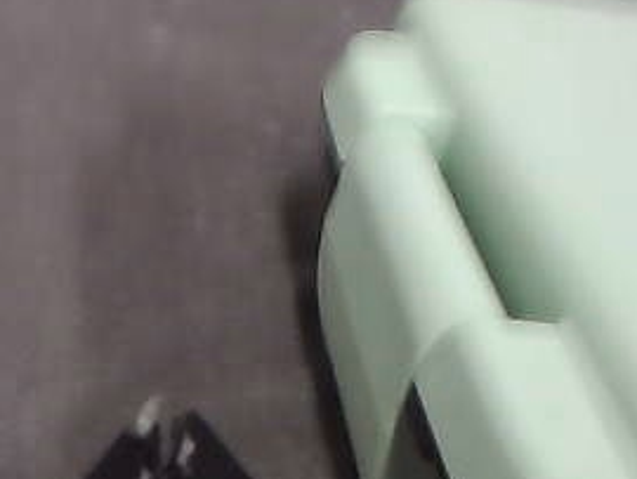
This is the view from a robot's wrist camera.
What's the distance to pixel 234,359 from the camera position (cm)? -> Looks like 30.6 centimeters.
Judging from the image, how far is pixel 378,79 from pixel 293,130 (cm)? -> Somewhere around 12.9 centimeters.
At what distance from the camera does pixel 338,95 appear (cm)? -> Roughly 30.3 centimeters from the viewpoint.
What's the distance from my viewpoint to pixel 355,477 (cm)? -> 28.1 centimeters, roughly.
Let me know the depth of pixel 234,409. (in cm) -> It's roughly 29.0 centimeters from the lens.
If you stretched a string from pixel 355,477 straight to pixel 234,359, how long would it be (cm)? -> It's about 4.9 centimeters.
